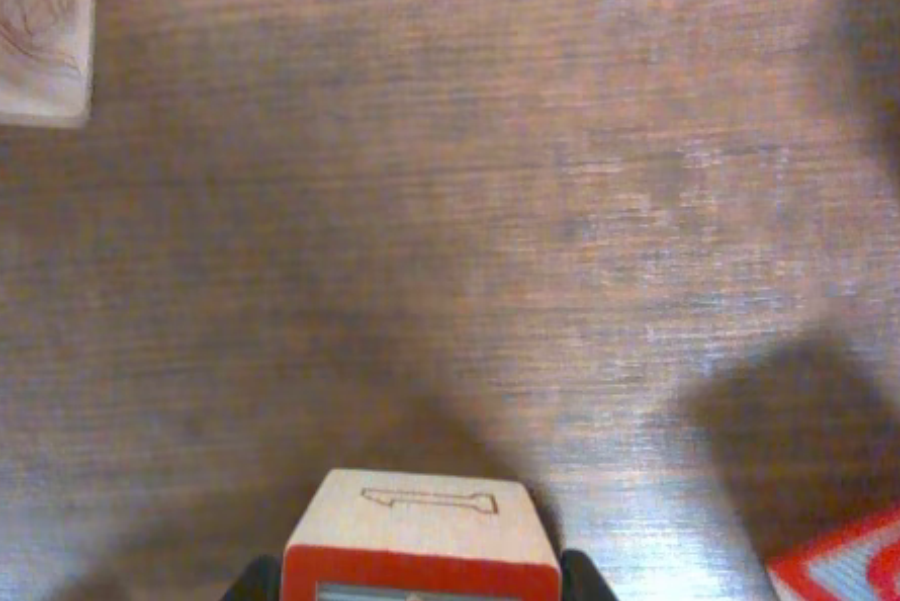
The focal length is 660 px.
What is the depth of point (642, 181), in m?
0.096
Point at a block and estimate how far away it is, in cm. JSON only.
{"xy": [421, 565], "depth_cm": 7.0}
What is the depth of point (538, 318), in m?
0.099
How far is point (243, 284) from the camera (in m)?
0.103
